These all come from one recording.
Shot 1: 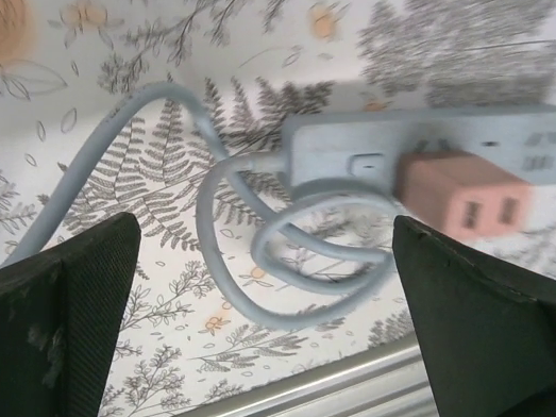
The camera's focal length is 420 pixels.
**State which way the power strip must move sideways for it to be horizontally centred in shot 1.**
left

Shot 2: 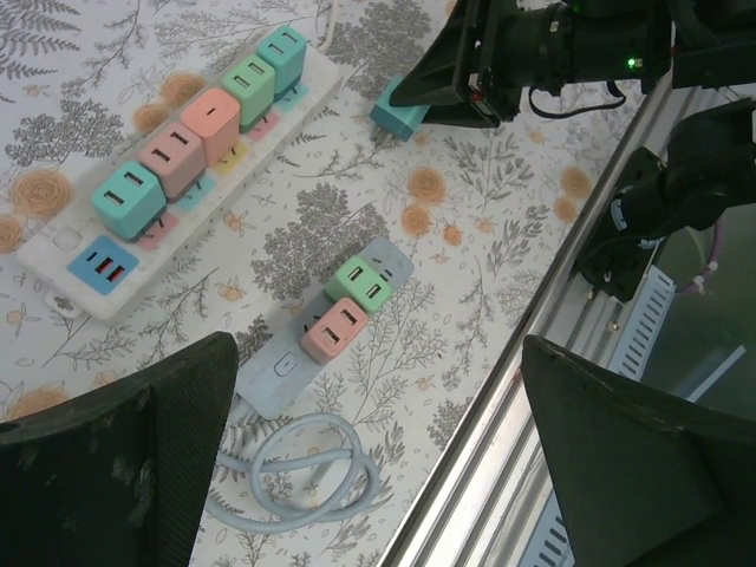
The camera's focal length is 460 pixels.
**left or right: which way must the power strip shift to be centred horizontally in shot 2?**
right

